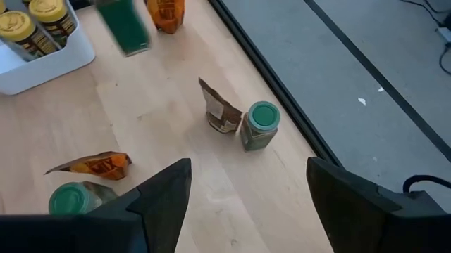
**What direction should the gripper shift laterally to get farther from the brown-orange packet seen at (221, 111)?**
Right.

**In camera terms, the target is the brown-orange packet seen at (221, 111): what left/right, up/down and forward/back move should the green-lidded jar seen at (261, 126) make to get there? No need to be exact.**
Left 2 inches, up 1 inch and forward 2 inches.

